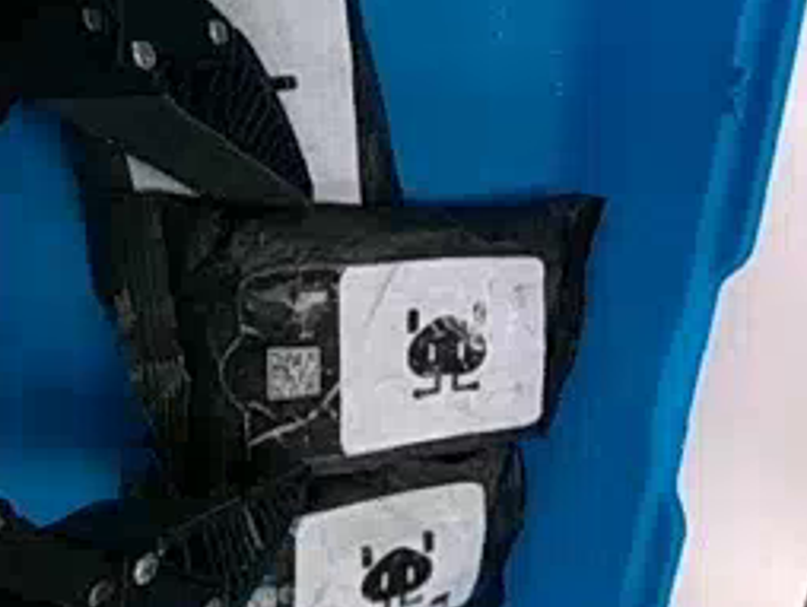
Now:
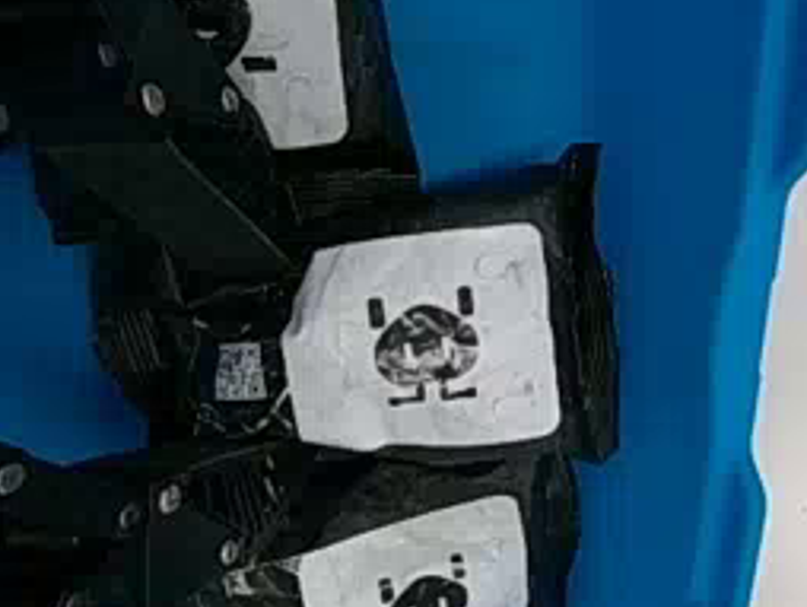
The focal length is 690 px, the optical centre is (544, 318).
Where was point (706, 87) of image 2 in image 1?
[666, 191]
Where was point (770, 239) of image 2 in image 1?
[707, 316]
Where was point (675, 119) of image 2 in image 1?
[637, 211]
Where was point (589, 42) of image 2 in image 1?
[568, 135]
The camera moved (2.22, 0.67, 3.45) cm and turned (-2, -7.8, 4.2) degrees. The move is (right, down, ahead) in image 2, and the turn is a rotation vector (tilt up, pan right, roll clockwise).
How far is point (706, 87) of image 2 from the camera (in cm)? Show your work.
Match in image 1: (666, 191)
Lens distortion: small
Without the rotation = (666, 191) rotated by (2, 7.8, -4.2) degrees = (756, 149)
Shift in y = 149 - 87 = 62 px
Pixels from centre = 149 - 318 = -169 px
Depth = (focal length * move down - pixels from centre * move ahead) / shift = (690 * 0.67 - (-169) * 3.45) / 62 = (462.3 - (-583.05)) / 62 = 1045.35 / 62 = 16.9 cm
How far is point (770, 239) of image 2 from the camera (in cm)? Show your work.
Match in image 1: (707, 316)
Lens distortion: small
Without the rotation = (707, 316) rotated by (2, 7.8, -4.2) degrees = (809, 275)
Shift in x = 809 - 770 = 39 px
Pixels from centre = 809 - 544 = 265 px
Depth = (focal length * move right - pixels from centre * move ahead) / shift = (690 * 2.22 - 265 * 3.45) / 39 = (1531.8 - 914.25) / 39 = 617.55 / 39 = 15.8 cm
